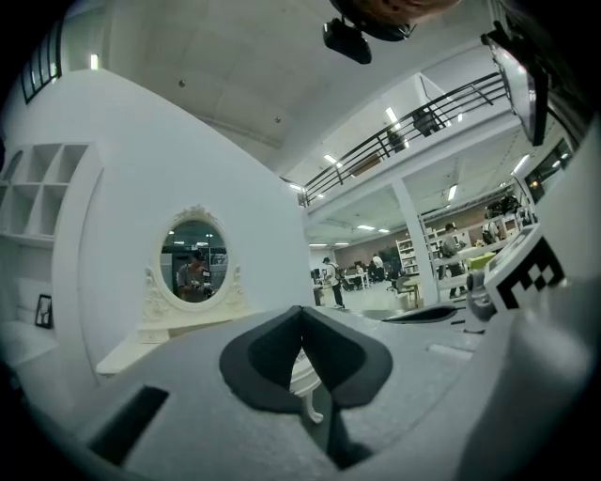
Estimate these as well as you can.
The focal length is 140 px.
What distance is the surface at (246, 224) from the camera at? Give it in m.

1.129 m.

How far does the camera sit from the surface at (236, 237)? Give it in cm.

103.8 cm.

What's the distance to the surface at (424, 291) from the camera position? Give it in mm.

1886 mm.

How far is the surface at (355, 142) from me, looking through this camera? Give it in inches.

173.1 in.

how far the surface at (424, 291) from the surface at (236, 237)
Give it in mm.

2903 mm.

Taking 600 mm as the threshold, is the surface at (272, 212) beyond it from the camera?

Yes.

